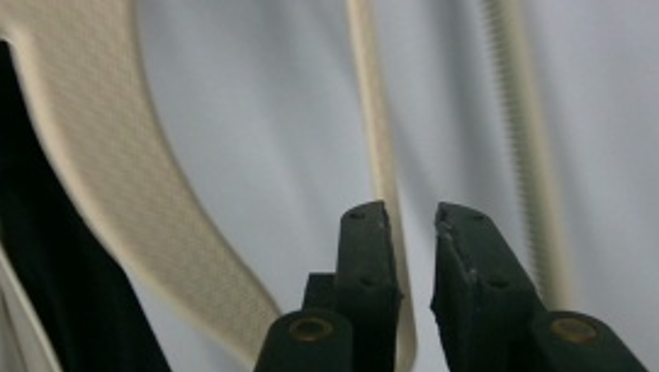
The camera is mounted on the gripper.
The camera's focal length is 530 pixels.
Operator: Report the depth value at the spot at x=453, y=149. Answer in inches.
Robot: Roughly 7.4 inches from the viewpoint.
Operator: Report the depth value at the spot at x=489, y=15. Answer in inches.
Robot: Roughly 7.3 inches from the viewpoint.
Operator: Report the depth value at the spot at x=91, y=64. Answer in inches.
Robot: Roughly 3.6 inches from the viewpoint.
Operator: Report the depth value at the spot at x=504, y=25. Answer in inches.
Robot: Roughly 7.3 inches from the viewpoint.
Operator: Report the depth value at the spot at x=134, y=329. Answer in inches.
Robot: Roughly 10.1 inches from the viewpoint.
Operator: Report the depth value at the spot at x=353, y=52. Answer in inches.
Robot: Roughly 7.7 inches from the viewpoint.
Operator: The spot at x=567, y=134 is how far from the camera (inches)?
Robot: Roughly 7.0 inches from the viewpoint.
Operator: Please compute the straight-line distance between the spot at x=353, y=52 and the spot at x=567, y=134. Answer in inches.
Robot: It comes to 3.2 inches.
